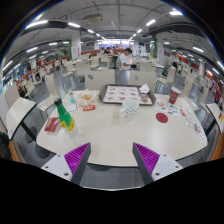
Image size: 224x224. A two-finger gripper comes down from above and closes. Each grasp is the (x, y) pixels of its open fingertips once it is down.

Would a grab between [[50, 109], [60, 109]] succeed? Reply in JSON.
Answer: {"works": false, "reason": "slips"}

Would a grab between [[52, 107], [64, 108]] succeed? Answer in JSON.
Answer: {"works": true}

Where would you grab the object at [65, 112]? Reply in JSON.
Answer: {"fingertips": [[52, 108], [66, 107]]}

